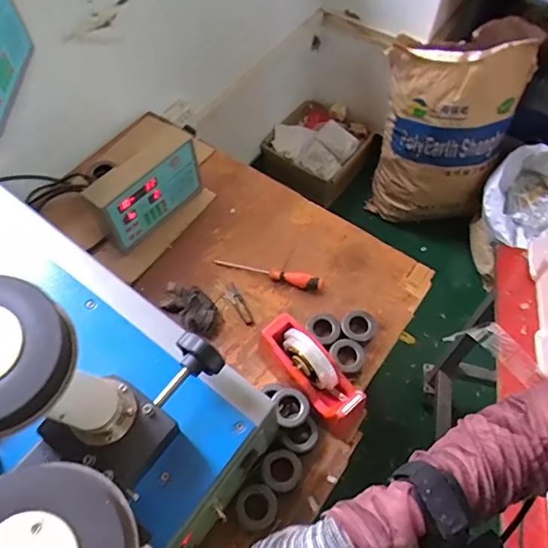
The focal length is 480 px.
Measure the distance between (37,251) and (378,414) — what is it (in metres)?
1.105

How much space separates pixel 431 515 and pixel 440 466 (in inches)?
1.43

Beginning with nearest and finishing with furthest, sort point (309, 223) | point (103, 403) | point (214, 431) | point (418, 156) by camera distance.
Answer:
point (103, 403) → point (214, 431) → point (309, 223) → point (418, 156)

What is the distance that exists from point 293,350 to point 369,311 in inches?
8.72

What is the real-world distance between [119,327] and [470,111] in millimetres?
1151

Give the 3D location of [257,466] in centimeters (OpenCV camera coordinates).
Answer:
(-2.5, 28.1, 69.8)

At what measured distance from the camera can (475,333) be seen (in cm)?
85.0

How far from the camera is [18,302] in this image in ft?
1.361

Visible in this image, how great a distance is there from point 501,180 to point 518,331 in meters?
0.727

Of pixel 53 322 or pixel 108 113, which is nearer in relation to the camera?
pixel 53 322

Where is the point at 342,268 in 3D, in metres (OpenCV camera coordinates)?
(0.135, -0.011, 0.933)

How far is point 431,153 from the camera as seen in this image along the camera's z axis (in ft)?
4.827

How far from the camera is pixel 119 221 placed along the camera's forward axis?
0.878 m

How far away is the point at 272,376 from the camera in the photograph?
0.830 metres

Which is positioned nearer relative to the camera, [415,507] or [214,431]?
[415,507]

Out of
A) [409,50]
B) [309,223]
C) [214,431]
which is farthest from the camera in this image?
[409,50]

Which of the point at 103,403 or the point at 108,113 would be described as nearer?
the point at 103,403

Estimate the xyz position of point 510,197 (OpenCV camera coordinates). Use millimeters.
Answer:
(730, -236, 1473)

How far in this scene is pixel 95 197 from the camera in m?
0.825

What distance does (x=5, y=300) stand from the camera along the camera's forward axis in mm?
413

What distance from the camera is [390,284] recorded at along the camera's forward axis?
3.064 feet

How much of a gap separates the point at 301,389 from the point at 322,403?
0.129 ft

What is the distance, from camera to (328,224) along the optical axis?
0.968m
